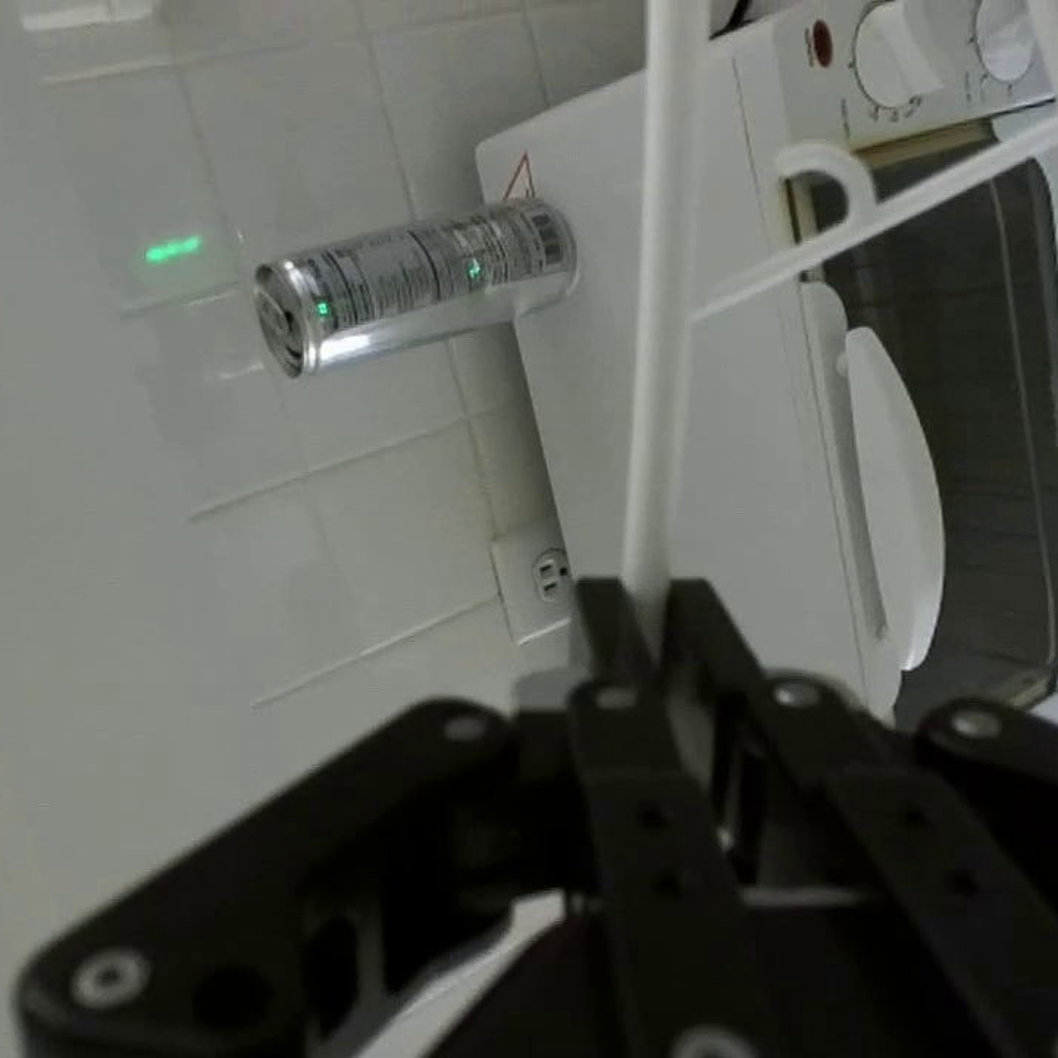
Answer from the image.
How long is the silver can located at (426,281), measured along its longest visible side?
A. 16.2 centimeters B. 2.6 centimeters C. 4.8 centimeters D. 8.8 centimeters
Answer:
A
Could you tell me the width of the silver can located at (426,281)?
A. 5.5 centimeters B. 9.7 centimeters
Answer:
A
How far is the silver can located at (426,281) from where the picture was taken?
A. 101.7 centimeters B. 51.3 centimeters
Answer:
B
